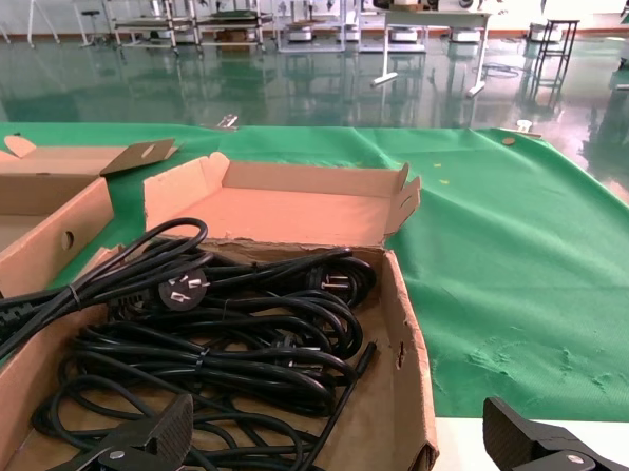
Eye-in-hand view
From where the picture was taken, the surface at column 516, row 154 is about 597 millimeters away.
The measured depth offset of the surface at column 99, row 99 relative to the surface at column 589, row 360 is 3402 millimeters.
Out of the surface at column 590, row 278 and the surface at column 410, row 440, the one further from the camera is the surface at column 590, row 278.
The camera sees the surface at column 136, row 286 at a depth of 286 millimeters.
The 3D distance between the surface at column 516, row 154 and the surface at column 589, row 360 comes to 389 millimeters.
